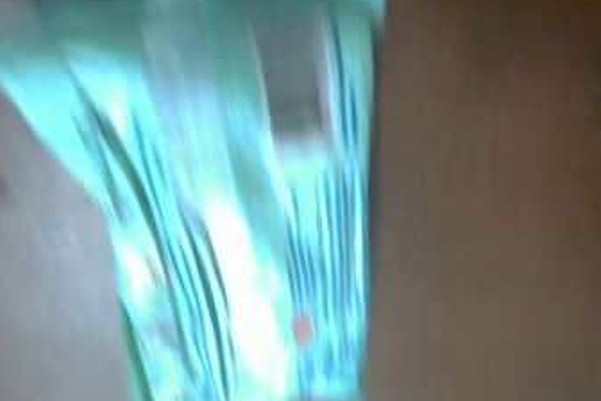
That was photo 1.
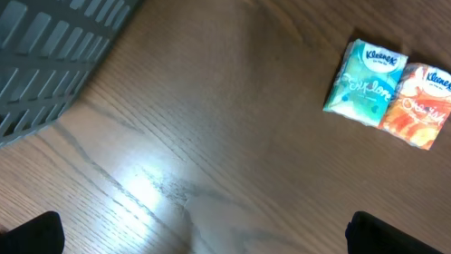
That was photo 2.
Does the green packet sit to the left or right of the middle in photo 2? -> right
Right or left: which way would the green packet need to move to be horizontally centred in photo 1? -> right
